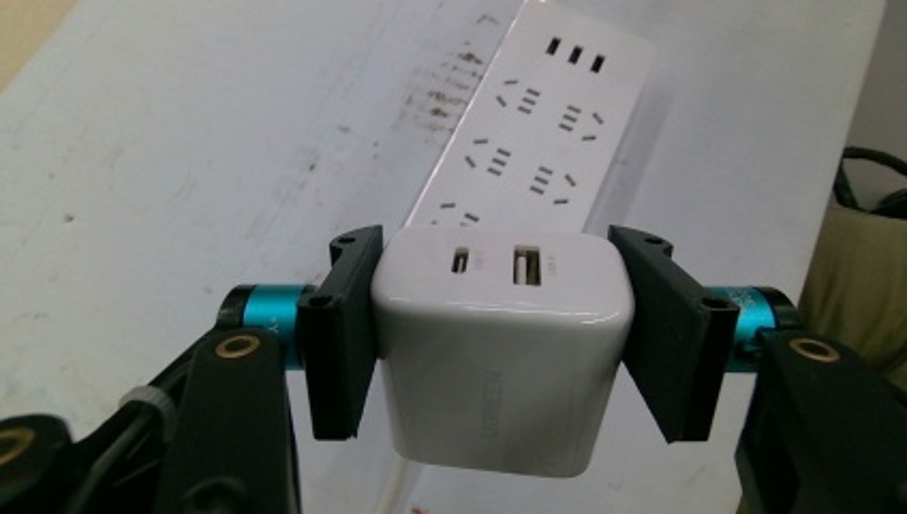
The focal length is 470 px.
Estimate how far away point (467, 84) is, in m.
0.30
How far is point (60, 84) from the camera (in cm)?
30.2
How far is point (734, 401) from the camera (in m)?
0.25
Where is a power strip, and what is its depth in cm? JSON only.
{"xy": [520, 170], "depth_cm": 25.5}
